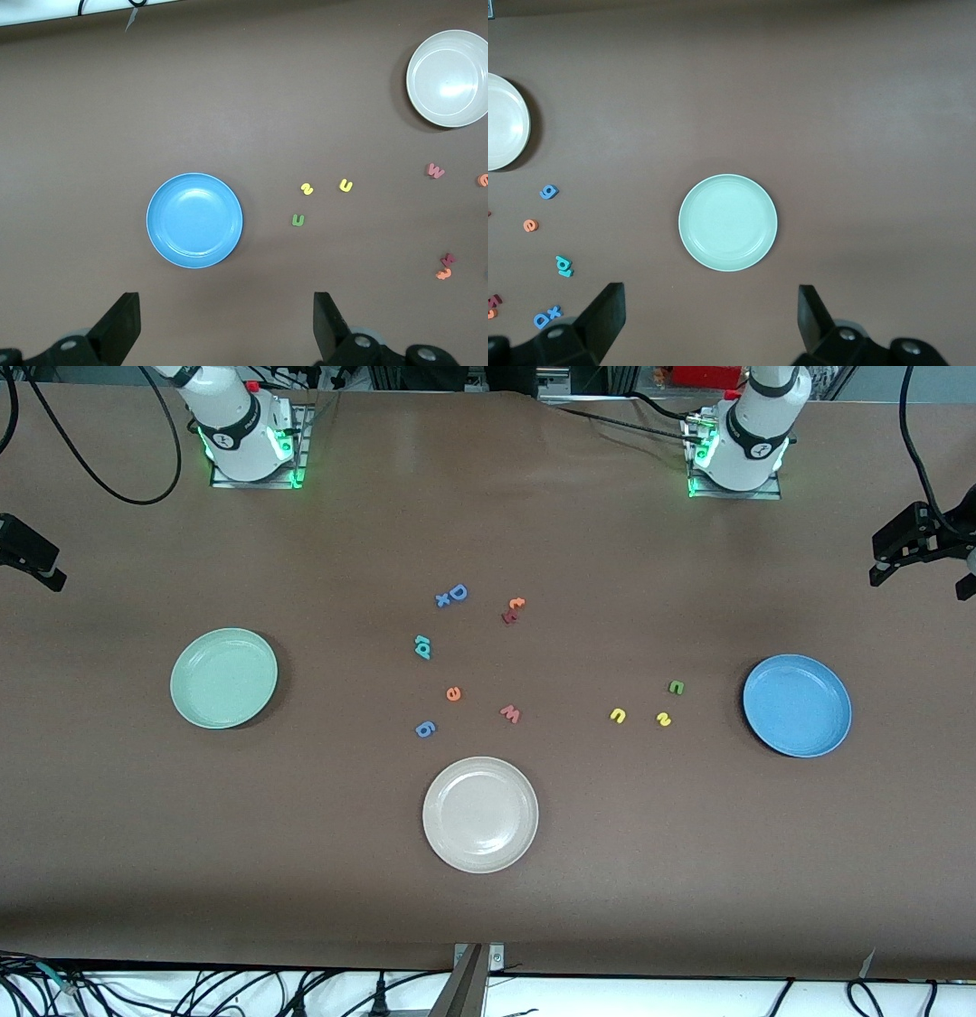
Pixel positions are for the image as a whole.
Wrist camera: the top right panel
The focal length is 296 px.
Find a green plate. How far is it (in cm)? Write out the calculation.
Location: (728, 223)
Endpoints: (678, 223), (777, 223)
Size in the image = 777 - 678 = 99 px
Physical size: about 20.0 cm
Depth = focal length * physical size / size in the image = 296 * 20.0 / 99 = 59.8 cm
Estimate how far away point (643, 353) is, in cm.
64.4
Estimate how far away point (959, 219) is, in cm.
60.3
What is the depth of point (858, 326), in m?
0.62
